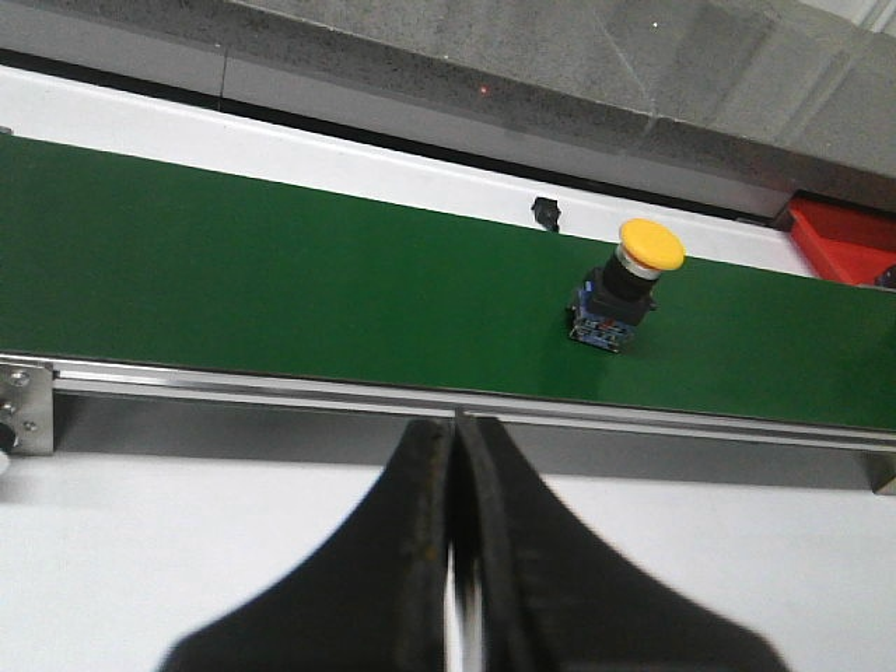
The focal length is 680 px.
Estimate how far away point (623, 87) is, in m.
0.651
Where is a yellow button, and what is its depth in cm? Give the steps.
Position in the image: (648, 241)
Edges: (620, 228), (684, 260)
Size in pixels = √((684 - 620)² + (260 - 228)²) = 72 px
Actual size ≈ 3.8 cm
Depth = focal length × actual size / size in pixels = 680 × 3.8 / 72 = 35.9 cm
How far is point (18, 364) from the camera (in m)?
0.287
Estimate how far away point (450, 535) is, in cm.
10.4
